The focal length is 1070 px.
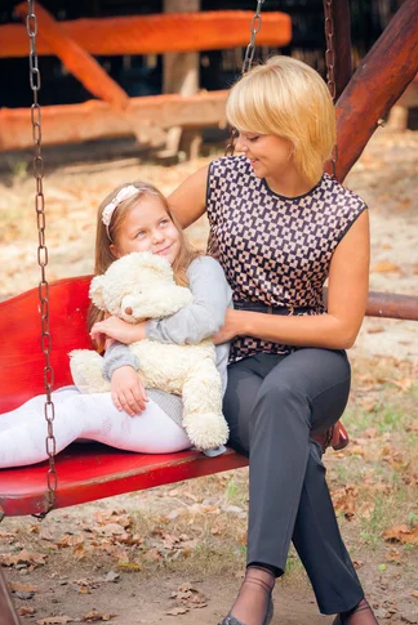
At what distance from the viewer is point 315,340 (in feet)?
10.1

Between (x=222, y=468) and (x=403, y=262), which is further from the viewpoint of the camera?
(x=403, y=262)

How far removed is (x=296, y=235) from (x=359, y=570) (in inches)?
53.5

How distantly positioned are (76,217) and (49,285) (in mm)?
5645

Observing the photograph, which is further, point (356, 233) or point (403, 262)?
point (403, 262)

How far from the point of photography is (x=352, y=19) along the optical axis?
510 inches

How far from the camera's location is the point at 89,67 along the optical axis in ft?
31.9

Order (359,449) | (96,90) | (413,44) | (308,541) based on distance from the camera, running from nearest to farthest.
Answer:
(308,541) < (413,44) < (359,449) < (96,90)

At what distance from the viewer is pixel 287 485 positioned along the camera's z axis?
9.31 ft

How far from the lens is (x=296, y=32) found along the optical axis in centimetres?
1291

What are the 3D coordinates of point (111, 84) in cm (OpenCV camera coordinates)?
(-90, -211, 991)

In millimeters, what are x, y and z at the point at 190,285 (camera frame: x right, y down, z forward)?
(-56, -81, 3198)

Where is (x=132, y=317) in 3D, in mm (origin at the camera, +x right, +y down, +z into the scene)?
(-226, 15, 3160)

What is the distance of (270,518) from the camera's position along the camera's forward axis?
111 inches

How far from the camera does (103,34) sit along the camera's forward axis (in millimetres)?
9840

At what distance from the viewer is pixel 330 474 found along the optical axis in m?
4.66

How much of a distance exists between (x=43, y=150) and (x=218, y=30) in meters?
2.21

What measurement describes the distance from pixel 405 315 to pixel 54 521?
161 centimetres

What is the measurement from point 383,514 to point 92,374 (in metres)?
1.55

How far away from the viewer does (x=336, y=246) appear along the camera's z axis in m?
3.06

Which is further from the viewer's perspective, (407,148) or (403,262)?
(407,148)

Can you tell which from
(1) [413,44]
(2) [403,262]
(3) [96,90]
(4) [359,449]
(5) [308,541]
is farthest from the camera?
(3) [96,90]

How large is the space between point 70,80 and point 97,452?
937 centimetres
